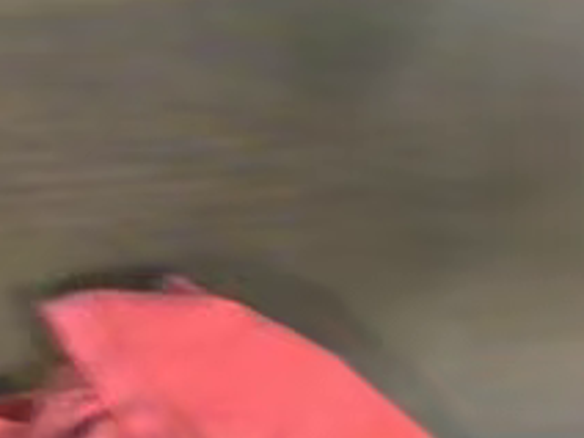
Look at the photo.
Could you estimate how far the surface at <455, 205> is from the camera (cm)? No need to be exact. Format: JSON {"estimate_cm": 43}
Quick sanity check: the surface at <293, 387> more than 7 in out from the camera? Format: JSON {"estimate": true}
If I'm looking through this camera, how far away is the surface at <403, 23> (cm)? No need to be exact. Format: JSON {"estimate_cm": 45}
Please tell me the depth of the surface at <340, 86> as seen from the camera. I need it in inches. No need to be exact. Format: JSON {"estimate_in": 17}
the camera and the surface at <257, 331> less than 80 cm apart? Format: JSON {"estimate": true}
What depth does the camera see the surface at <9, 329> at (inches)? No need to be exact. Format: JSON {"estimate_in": 13}
